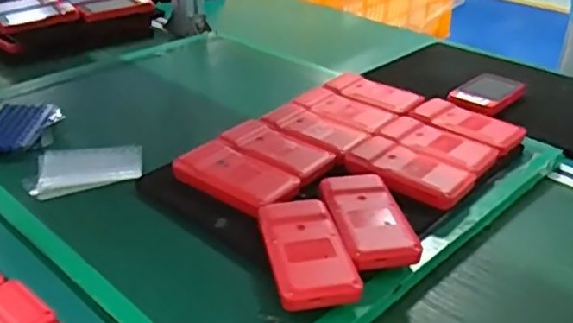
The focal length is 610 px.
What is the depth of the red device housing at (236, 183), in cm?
59.7
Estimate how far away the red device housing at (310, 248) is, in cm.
50.3
